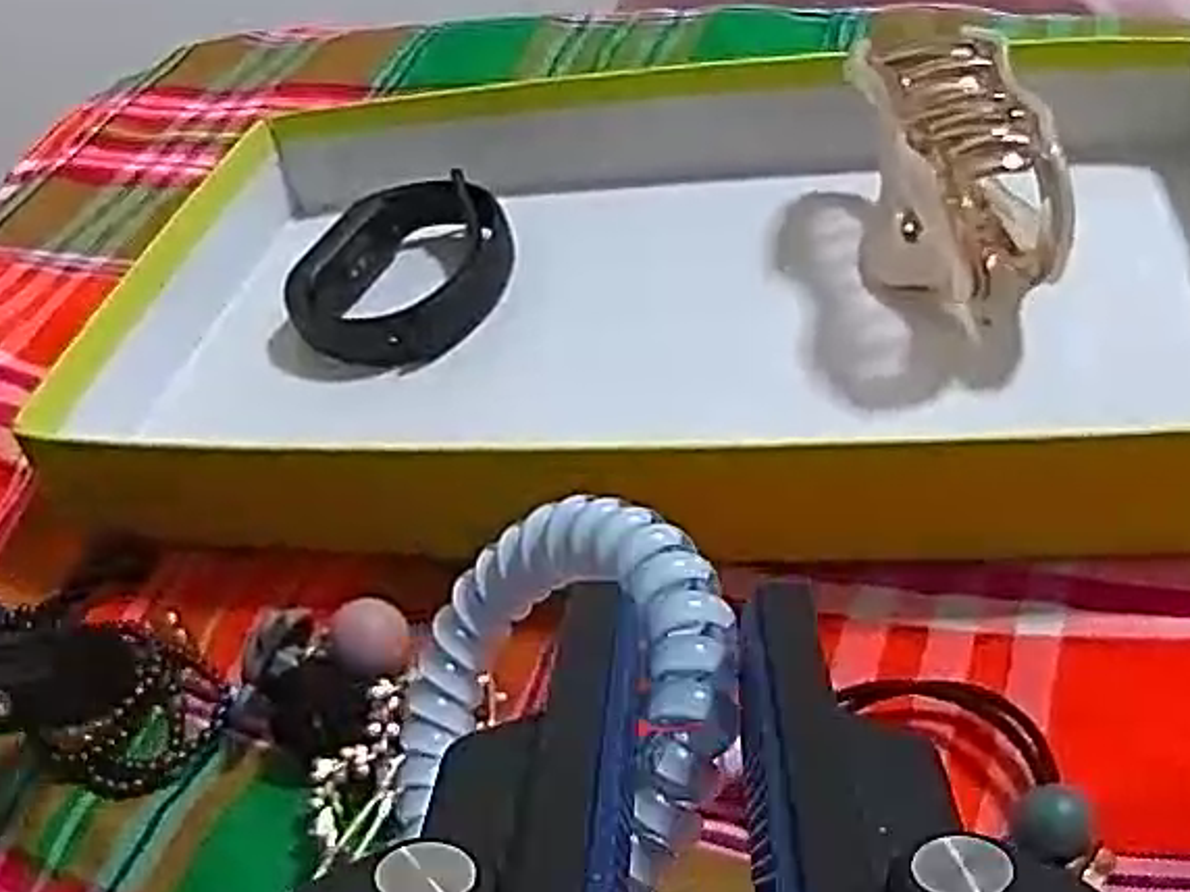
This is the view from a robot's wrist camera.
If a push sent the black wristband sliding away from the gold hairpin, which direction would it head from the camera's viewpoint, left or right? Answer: left
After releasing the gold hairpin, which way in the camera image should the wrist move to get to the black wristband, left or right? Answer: left
